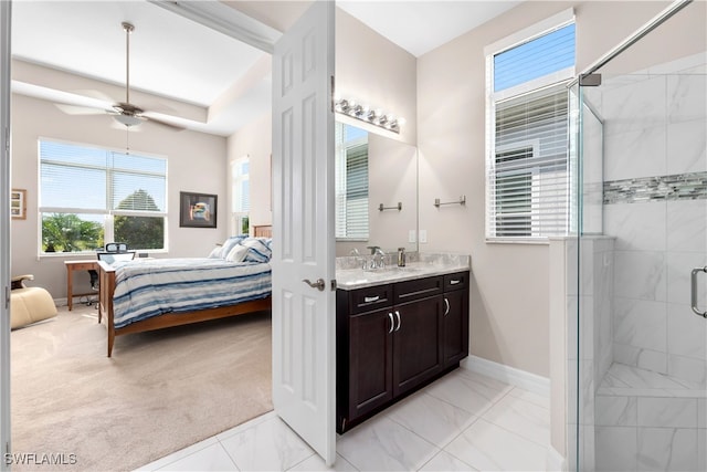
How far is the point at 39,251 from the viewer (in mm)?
4680

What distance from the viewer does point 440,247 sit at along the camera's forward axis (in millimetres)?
2910

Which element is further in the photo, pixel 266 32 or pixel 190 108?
pixel 190 108

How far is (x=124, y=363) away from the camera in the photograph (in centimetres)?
277

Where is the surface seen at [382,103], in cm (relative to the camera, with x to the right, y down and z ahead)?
(27, -121, 284)

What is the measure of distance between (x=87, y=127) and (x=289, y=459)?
19.6 ft

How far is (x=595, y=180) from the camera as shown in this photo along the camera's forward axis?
1.99m

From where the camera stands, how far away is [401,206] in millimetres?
2953

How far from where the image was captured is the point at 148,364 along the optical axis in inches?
109

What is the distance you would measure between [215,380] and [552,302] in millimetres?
2445

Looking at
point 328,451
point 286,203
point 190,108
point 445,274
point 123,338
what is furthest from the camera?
point 190,108

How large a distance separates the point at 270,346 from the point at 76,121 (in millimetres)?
4886

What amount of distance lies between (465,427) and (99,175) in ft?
20.9

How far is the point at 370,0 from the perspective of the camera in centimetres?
245

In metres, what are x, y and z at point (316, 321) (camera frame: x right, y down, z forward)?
(-0.19, 0.44, 1.61)

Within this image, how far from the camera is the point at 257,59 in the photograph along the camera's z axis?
160 inches

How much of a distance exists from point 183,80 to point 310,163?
4151 millimetres

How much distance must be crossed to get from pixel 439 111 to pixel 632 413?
2.55 meters

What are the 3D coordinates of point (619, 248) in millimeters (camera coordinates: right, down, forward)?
(1684, 77, 1964)

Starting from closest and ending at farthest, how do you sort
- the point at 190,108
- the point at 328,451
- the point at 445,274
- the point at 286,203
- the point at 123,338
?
the point at 328,451, the point at 286,203, the point at 445,274, the point at 123,338, the point at 190,108

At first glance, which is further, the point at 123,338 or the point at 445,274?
the point at 123,338

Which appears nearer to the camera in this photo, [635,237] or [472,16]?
[635,237]

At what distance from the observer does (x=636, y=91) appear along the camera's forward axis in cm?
192
